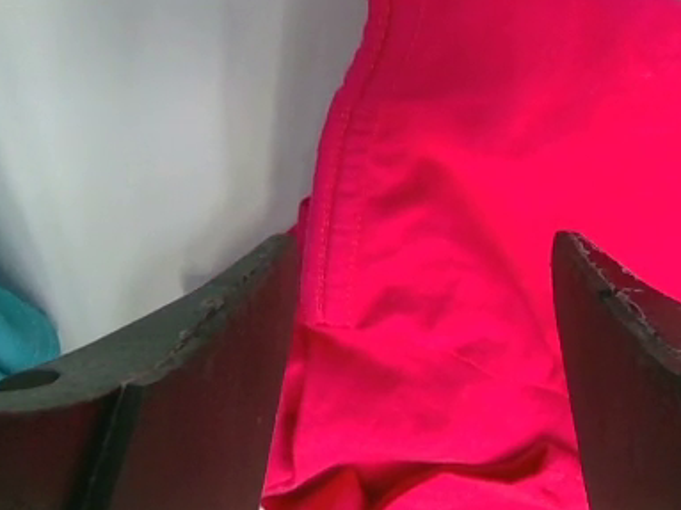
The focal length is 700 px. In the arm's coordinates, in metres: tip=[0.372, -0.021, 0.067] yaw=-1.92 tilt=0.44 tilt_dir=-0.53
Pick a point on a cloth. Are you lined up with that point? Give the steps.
Cloth: pixel (528, 95)
Where the gripper would land: (412, 178)
Error right in the image ≈ 0.029 m
Error up in the image ≈ 0.021 m
Image right, in the arm's axes = (cos(yaw), sin(yaw)) = (cos(-1.92), sin(-1.92)) = (-0.342, -0.940)
Image up, in the arm's axes = (-sin(yaw), cos(yaw)) = (0.940, -0.342)
Move = error right · image right + error up · image up = 0.029 · (-0.342, -0.940) + 0.021 · (0.940, -0.342) = (0.010, -0.034) m
New position = tip + move = (0.372, -0.021) + (0.010, -0.034) = (0.382, -0.055) m
Length of the move = √(0.010² + (-0.034)²) = 0.035 m
Lined up (within 0.02 m)? 0.035 ≥ 0.02, so no
